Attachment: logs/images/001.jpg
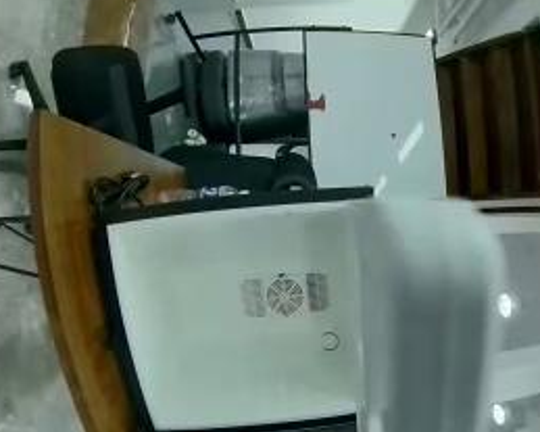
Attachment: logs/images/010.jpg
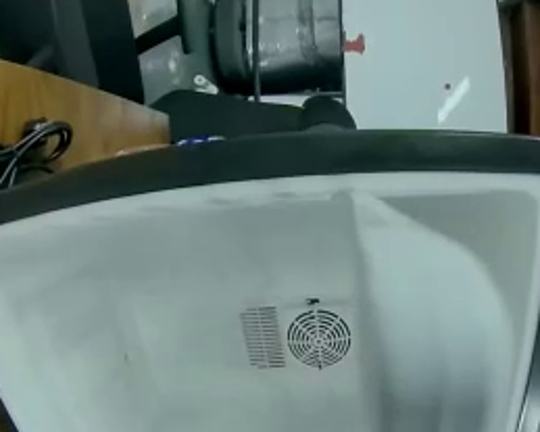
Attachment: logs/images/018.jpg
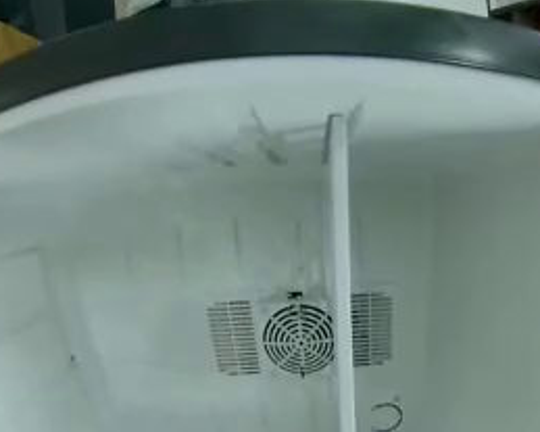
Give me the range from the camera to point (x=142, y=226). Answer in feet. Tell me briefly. Around 1.1 ft.
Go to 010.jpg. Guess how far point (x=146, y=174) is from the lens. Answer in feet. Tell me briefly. Looks like 0.5 ft.
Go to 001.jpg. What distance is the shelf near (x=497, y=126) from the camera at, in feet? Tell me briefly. 6.3 ft, roughly.
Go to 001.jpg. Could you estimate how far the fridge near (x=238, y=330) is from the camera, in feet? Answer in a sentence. Its depth is about 2.3 ft.
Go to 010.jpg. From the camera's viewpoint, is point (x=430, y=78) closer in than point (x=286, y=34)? yes
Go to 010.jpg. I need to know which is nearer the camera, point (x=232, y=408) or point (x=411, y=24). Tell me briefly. Point (x=232, y=408).
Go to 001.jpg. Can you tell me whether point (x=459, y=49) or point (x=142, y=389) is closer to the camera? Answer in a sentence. I'd say point (x=142, y=389).
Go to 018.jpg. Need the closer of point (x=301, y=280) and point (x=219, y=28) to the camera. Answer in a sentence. Point (x=219, y=28) is in front.
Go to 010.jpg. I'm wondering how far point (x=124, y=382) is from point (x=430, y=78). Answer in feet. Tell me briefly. Estimated: 5.5 ft.
